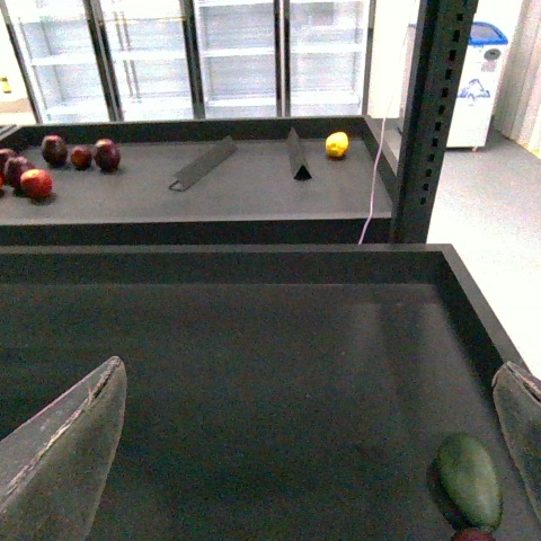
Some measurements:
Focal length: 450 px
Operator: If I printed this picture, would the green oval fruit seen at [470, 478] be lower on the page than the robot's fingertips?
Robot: Yes.
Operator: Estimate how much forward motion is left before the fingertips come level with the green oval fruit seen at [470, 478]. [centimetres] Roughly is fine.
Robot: Roughly 21 cm ahead of the tips.
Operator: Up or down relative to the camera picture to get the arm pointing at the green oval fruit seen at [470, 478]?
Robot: Go down to aim at the green oval fruit seen at [470, 478].
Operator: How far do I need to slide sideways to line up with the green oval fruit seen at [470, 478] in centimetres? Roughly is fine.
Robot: 19 cm right to line up with the green oval fruit seen at [470, 478].
